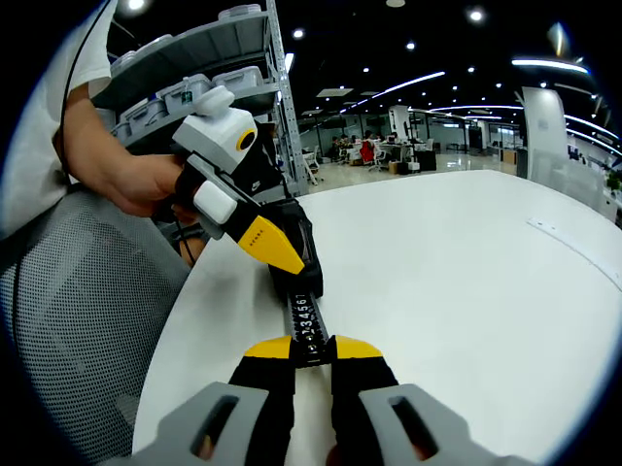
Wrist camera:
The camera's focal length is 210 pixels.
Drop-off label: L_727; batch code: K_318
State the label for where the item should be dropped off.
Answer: The drop-off label is L_727.
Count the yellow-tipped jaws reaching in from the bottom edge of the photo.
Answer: There are two yellow-tipped jaws reaching in from the bottom edge.
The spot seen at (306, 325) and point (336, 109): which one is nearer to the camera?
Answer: the spot seen at (306, 325)
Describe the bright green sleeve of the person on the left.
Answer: The sleeve of the person on the left is white, not bright green.
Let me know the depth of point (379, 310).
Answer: 16.3 cm
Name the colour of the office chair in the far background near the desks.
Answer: Red
